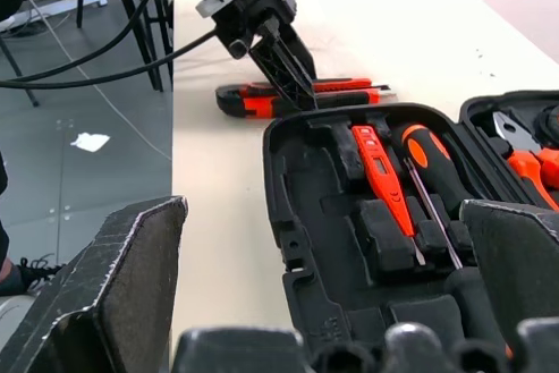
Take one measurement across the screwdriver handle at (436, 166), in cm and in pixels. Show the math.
Real size: about 2.3 cm
Edges: (422, 177), (450, 157)
Apparent size = sqrt((450 - 422)^2 + (177 - 157)^2) = 34 px
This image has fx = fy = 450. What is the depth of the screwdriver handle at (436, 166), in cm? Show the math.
Distance from the camera = focal length * real size / apparent size = 450 * 2.3 / 34 = 30.4 cm
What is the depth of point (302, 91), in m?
0.35
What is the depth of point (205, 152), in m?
0.34
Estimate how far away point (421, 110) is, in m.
0.34
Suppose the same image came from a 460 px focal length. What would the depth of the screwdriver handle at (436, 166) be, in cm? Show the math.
Distance from the camera = focal length * real size / apparent size = 460 * 2.3 / 34 = 31.1 cm
